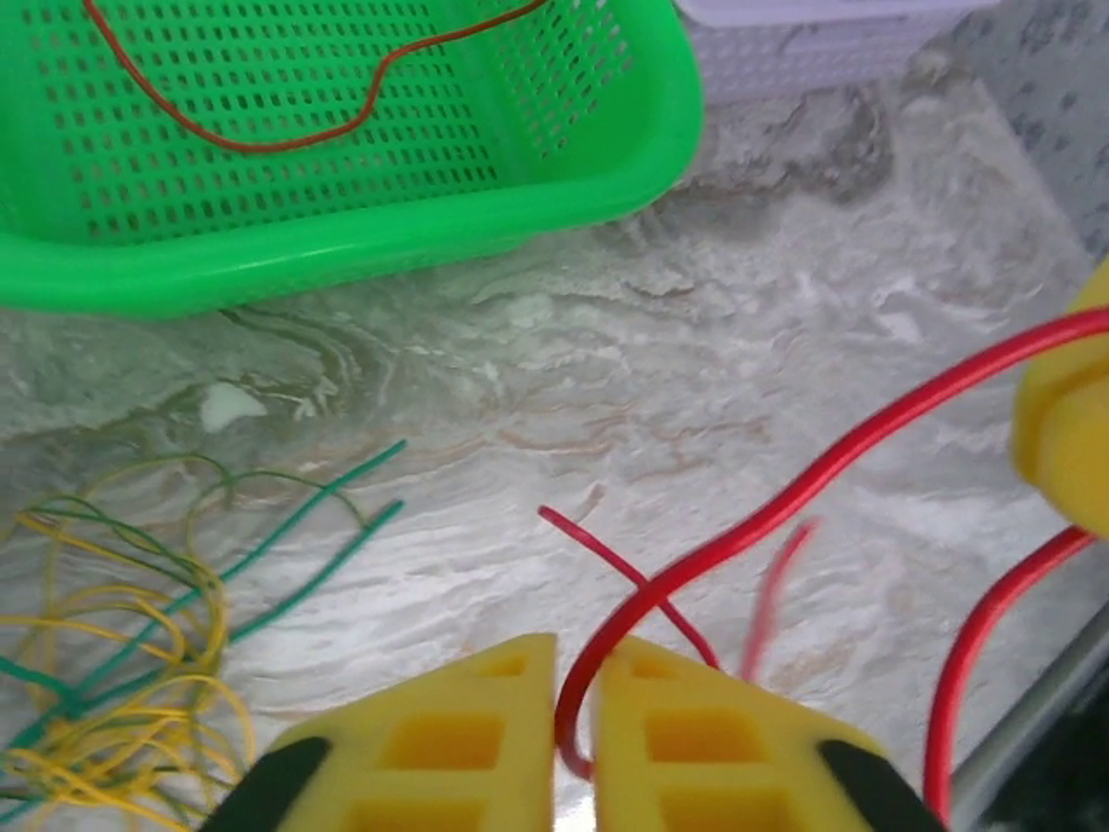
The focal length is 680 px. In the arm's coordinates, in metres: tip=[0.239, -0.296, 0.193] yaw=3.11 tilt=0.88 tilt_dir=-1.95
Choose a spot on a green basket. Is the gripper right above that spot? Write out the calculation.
Green basket: pixel (557, 120)
Going straight down, the gripper lands at: (388, 673)
Offset right in the image ≈ 0.047 m
Offset up in the image ≈ 0.231 m
Image right, in the arm's axes = (cos(yaw), sin(yaw)) = (cos(3.11), sin(3.11)) = (-1.000, 0.032)
Image up, in the arm's axes = (-sin(yaw), cos(yaw)) = (-0.032, -1.000)
Move = offset right × image right + offset up × image up = 0.047 × (-1.000, 0.032) + 0.231 × (-0.032, -1.000) = (-0.054, -0.229) m
Target = tip + move = (0.239, -0.296) + (-0.054, -0.229) = (0.185, -0.525) m
Distance to move = √((-0.054)² + (-0.229)²) = 0.235 m
Lined up (within 0.02 m)? 0.235 ≥ 0.02, so no
